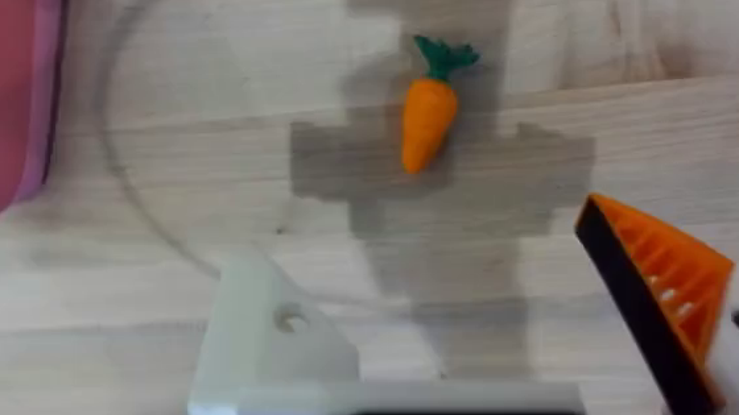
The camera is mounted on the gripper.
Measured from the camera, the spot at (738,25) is 27.7 centimeters away.
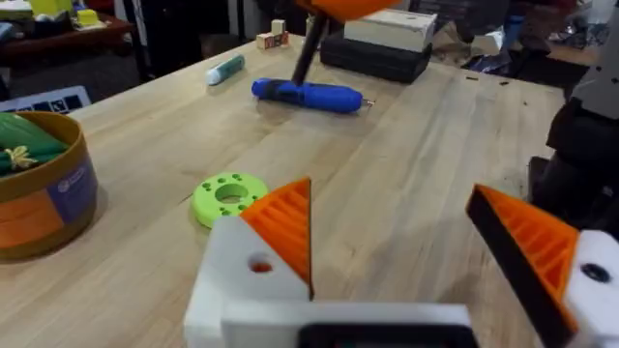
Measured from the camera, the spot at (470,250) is 38.7 centimeters away.
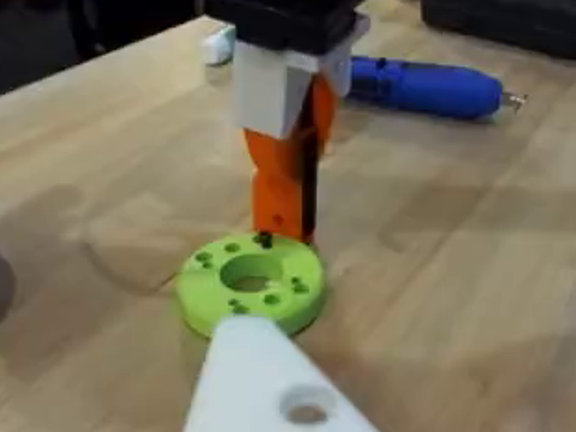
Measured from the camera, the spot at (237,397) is 13.2 centimeters away.
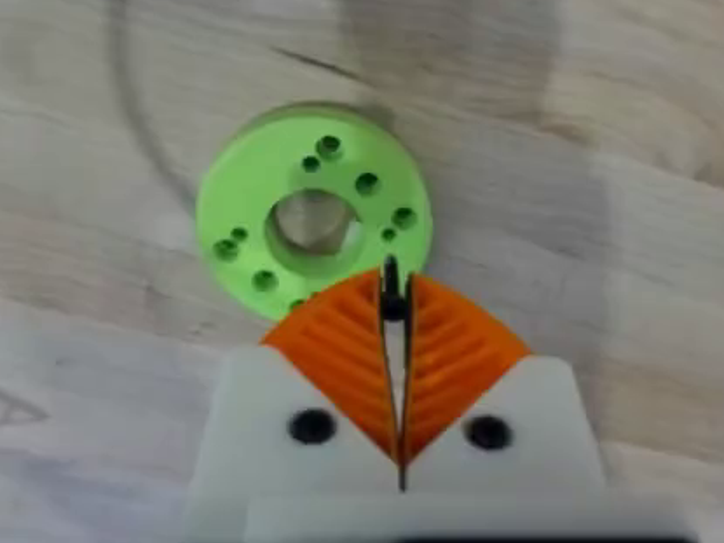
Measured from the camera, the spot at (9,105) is 23.6 centimeters away.
